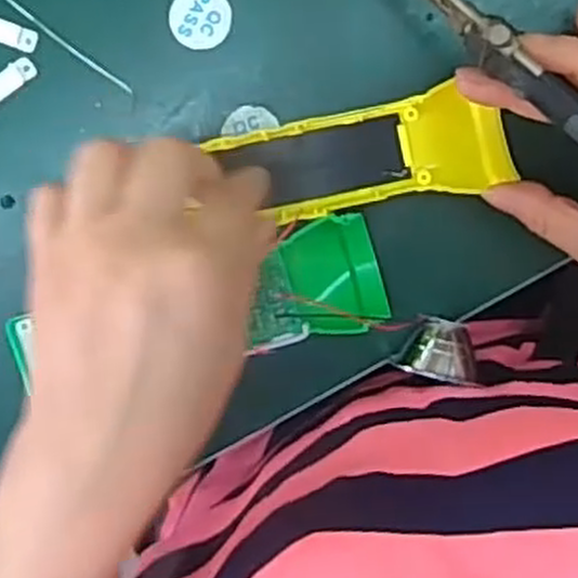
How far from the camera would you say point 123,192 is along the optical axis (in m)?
0.286

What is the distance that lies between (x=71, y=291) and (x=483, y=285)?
0.662 ft

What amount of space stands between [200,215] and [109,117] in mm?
130

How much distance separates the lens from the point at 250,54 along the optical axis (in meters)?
0.390

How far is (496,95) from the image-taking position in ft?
1.111

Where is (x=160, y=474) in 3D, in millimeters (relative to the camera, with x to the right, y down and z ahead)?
(-40, 57, 288)

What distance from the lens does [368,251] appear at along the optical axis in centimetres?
40.1

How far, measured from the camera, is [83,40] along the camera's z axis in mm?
389

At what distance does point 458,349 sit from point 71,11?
0.230 meters

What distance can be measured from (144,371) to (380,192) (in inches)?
6.15

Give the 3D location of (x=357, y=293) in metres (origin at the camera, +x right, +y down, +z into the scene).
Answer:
(0.032, 0.001, 0.402)

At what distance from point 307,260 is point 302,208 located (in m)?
0.023

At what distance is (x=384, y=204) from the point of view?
399 mm

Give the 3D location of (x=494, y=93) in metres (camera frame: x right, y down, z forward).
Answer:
(0.082, -0.079, 0.339)

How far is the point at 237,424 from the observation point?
1.418ft

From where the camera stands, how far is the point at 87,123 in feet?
1.303

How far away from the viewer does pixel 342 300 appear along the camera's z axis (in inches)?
15.83
